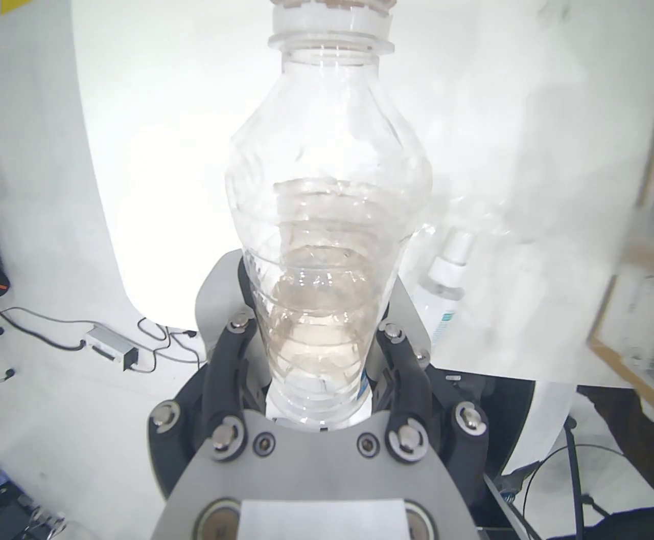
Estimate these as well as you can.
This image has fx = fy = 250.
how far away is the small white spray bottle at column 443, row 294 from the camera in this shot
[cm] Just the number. 19.6
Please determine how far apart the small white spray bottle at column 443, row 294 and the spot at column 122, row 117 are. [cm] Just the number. 33.4
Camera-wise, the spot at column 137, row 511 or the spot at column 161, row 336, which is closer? spot at column 161, row 336
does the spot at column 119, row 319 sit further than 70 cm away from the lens Yes.
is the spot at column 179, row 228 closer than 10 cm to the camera No.
